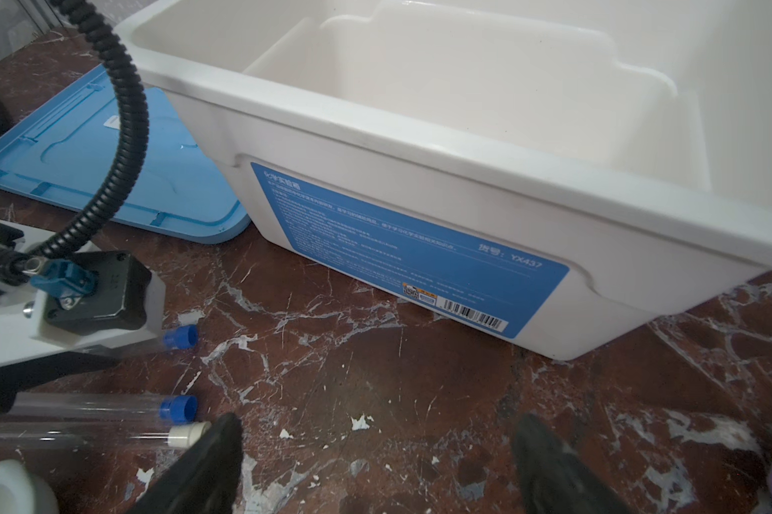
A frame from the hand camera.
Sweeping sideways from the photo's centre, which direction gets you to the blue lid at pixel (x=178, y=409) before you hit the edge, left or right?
left

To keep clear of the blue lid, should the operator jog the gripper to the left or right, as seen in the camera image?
right

